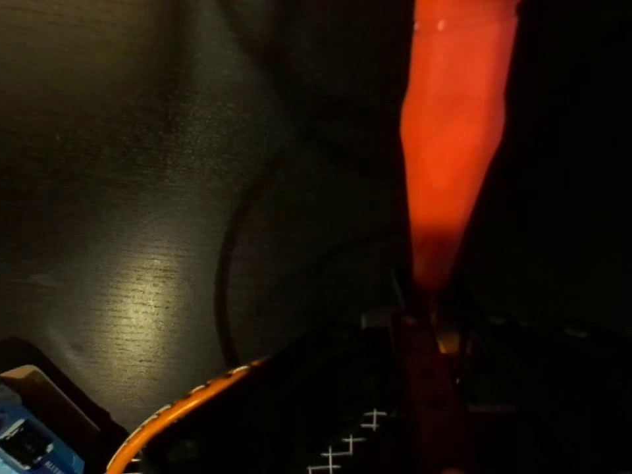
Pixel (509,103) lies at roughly 21.7 cm from the camera.
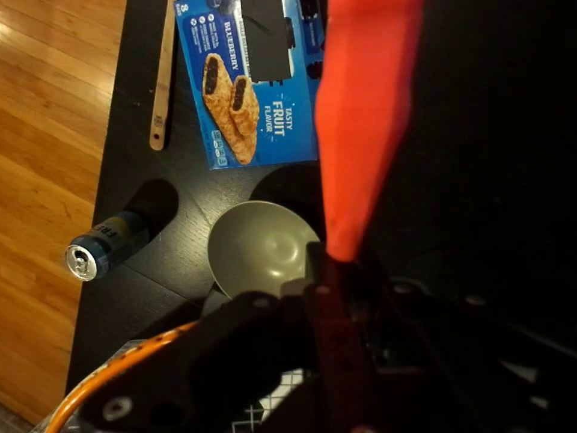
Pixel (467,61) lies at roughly 47.0 cm from the camera.
